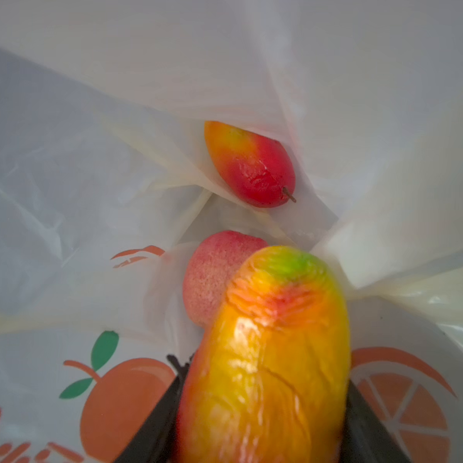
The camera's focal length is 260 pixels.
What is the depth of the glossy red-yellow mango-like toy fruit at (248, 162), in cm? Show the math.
Actual size ≈ 4.2 cm
Edge pixels: (237, 196), (258, 134)
Size in the image = √((258 − 237)² + (196 − 134)²) = 65 px
Distance = focal length × actual size / size in the image = 260 × 4.2 / 65 = 16.8 cm
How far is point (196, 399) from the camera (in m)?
0.066
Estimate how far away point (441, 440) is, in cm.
12.6
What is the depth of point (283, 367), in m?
0.061
